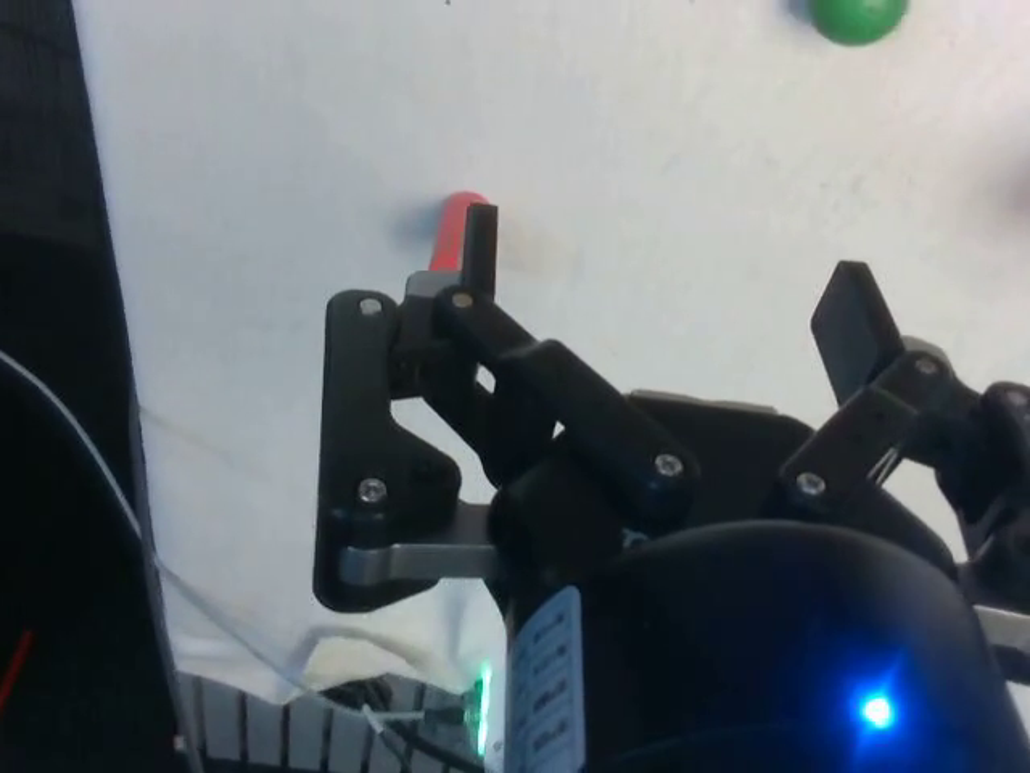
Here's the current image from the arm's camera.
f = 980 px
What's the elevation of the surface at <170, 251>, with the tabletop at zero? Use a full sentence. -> The surface at <170, 251> is 0 mm above the tabletop.
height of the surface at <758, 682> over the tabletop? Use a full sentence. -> Relative to the tabletop, the height of the surface at <758, 682> is 407 mm.
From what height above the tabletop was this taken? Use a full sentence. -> The camera is 464 mm above the tabletop.
